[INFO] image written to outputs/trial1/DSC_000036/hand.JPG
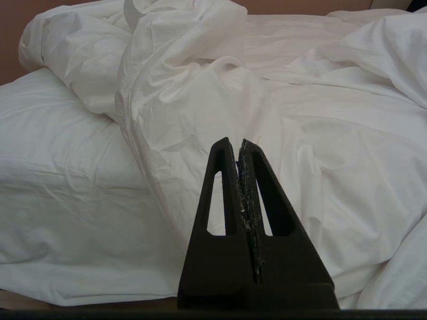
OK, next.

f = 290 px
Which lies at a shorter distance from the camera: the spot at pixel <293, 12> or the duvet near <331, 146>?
the duvet near <331, 146>
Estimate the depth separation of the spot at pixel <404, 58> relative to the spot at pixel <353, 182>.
16.9 cm
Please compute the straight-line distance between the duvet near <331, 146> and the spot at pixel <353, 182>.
4.8 cm
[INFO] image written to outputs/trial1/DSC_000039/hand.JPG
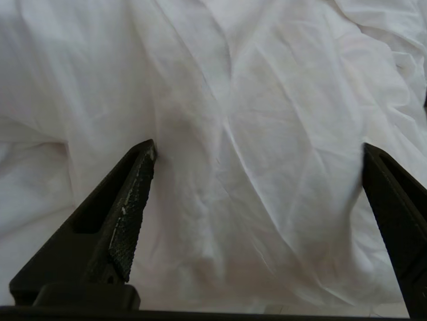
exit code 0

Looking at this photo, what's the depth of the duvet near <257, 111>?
10.3 cm
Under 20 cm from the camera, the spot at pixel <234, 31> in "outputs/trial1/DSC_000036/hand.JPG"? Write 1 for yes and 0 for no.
0
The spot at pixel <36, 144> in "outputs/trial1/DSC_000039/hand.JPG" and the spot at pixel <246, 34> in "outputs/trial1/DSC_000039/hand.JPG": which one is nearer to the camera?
the spot at pixel <246, 34> in "outputs/trial1/DSC_000039/hand.JPG"
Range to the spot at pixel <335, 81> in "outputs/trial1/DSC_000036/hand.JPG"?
52.9 cm
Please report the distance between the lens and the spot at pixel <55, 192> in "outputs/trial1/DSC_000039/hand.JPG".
17.0 cm
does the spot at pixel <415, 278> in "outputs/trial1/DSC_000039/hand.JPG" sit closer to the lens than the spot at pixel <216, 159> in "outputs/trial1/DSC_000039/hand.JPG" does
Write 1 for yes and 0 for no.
1
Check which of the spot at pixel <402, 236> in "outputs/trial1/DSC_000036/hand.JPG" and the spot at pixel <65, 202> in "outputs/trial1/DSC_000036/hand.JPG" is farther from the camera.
the spot at pixel <65, 202> in "outputs/trial1/DSC_000036/hand.JPG"
